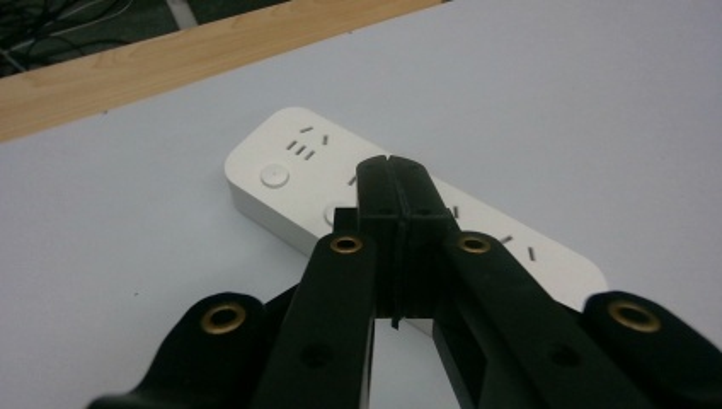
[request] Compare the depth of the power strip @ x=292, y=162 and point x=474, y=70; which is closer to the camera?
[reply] the power strip @ x=292, y=162
